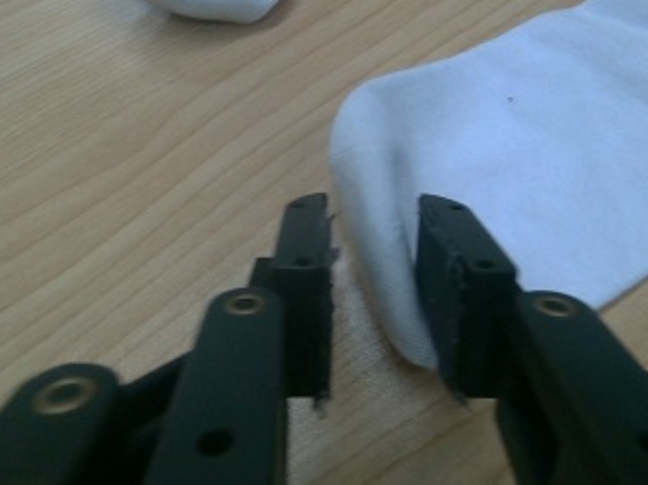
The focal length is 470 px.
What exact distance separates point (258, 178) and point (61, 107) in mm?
76

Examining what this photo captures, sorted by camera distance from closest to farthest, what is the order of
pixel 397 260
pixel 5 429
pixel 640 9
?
pixel 5 429, pixel 397 260, pixel 640 9

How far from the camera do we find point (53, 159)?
0.15 metres

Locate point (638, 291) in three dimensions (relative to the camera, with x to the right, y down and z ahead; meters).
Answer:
(0.080, 0.012, 0.115)

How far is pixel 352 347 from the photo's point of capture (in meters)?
0.12

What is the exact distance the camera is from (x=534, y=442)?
6.8 centimetres

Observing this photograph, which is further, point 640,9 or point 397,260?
point 640,9

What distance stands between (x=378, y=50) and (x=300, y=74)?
0.03m

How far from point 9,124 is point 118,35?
0.158 feet

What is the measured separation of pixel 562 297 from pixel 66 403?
0.07 meters

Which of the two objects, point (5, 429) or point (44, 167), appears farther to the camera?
point (44, 167)

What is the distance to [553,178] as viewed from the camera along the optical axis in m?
0.12

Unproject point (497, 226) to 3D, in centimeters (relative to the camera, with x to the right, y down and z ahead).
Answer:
(4.2, -0.4, 11.3)

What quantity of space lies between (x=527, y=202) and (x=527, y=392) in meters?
0.06

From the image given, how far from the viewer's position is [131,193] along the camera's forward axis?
142 mm

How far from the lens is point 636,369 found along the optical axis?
0.06 meters

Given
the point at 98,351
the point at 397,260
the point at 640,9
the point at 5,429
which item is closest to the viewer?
the point at 5,429

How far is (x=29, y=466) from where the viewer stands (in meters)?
0.05

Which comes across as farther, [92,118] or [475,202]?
[92,118]

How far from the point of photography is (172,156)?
14.6 centimetres

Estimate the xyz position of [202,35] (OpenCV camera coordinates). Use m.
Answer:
(-0.043, -0.073, 0.168)

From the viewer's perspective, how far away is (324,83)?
153mm

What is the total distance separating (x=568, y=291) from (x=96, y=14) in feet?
0.61
